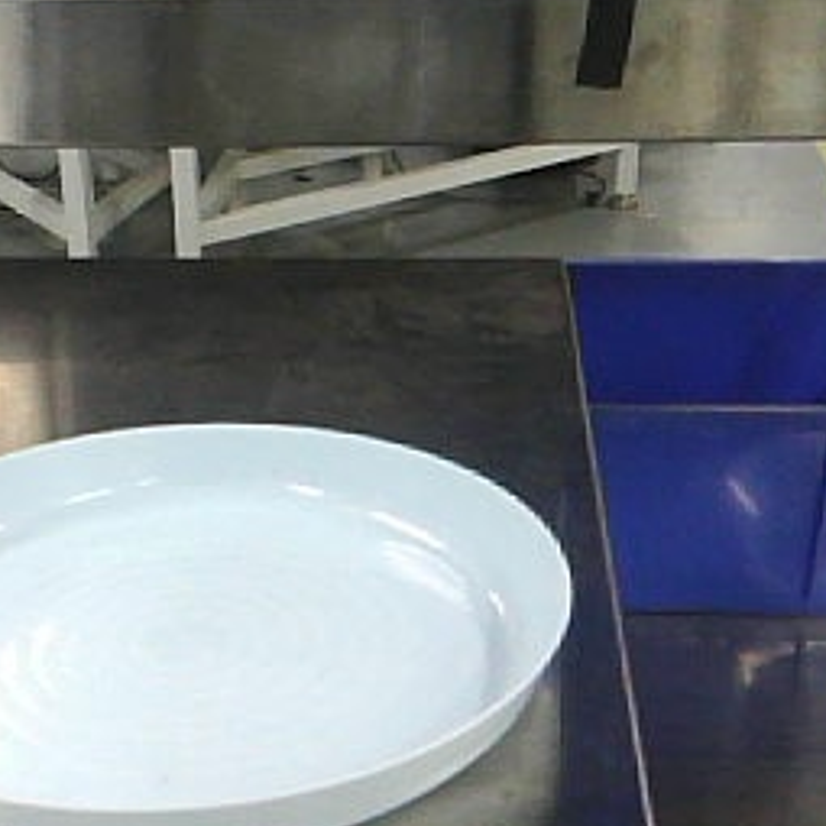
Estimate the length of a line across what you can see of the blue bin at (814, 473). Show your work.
Physical size ≈ 27.8 cm
Edge pixels: (814, 263), (814, 613)
Size in the image = 613 - 263 = 350 px
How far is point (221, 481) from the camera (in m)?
0.467
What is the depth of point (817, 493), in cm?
114.3
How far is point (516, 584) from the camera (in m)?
0.401
